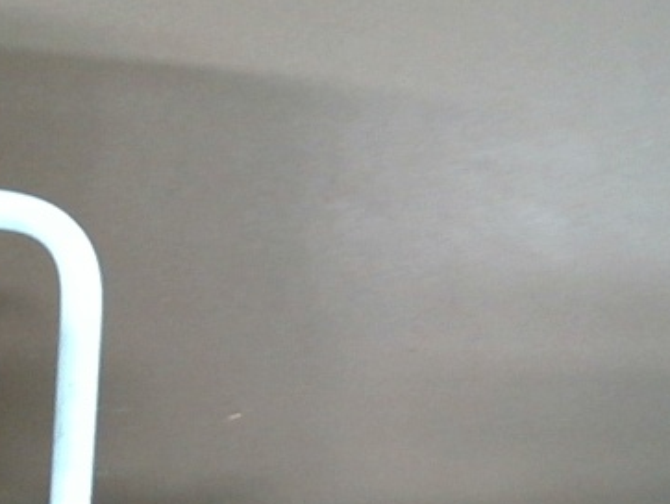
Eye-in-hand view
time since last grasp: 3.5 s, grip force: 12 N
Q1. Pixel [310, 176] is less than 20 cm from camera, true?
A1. no

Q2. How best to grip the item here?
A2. Close around its straight upright part

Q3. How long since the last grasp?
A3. 3.5 s

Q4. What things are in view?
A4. White curved bar, plain grey-brown surface, tiny pale speck

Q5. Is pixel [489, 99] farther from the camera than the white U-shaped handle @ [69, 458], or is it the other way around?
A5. pixel [489, 99]

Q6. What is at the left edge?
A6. It is a smooth white bent bar that looks like a handle or part of a frame.

